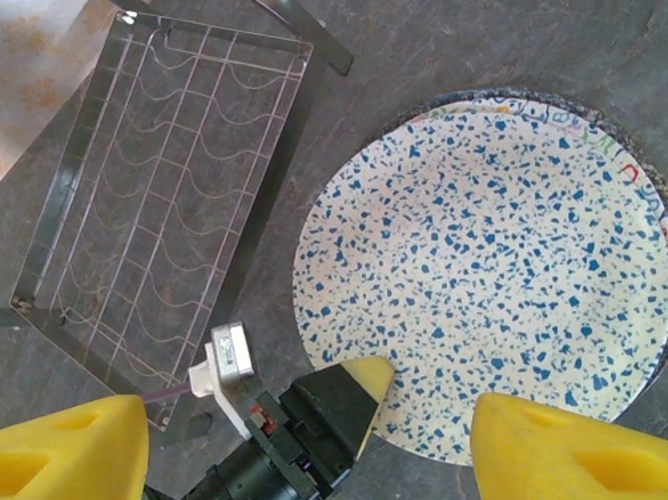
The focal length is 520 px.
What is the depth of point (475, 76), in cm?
43.5
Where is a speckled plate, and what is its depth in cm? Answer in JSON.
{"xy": [486, 250], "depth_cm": 37.3}
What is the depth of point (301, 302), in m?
0.424
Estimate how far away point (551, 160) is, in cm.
35.5
